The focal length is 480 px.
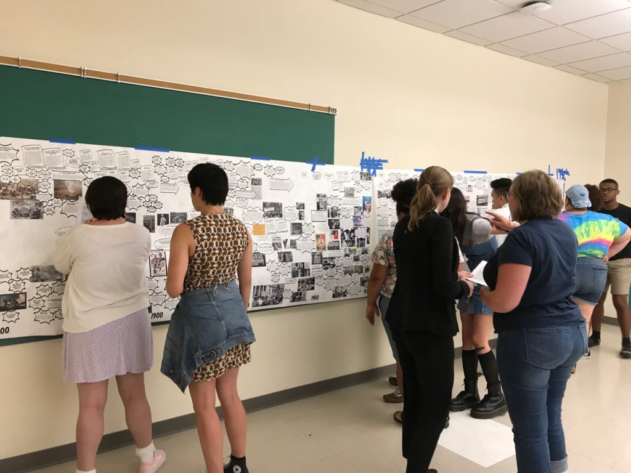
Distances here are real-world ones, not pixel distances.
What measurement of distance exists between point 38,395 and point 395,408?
2.22m

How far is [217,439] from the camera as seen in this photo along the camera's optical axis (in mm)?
2227

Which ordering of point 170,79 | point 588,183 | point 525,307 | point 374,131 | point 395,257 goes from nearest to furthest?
point 525,307, point 395,257, point 170,79, point 374,131, point 588,183

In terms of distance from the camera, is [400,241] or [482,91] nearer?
[400,241]

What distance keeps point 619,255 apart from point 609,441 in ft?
8.06

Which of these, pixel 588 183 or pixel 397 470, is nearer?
pixel 397 470

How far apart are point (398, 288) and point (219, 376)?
92 cm

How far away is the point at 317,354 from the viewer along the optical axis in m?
3.60

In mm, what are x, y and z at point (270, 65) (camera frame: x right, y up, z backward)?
(-302, 1141, -3213)

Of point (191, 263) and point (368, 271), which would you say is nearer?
point (191, 263)

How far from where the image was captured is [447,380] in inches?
85.8

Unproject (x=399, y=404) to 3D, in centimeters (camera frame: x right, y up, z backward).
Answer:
(60, -120, -344)

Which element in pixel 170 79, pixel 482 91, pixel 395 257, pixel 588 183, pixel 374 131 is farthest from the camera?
pixel 588 183

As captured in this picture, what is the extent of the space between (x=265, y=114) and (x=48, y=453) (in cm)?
234

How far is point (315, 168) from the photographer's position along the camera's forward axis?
11.3 feet

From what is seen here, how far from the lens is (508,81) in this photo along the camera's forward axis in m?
4.79

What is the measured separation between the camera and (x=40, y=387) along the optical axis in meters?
2.55

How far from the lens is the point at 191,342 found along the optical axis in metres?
2.12

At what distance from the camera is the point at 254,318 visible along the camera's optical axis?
3252mm

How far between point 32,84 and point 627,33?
15.0ft

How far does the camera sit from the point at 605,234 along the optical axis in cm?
356

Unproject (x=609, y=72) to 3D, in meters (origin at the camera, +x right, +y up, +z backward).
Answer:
(3.31, 1.85, -5.42)

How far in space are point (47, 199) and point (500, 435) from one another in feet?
9.74
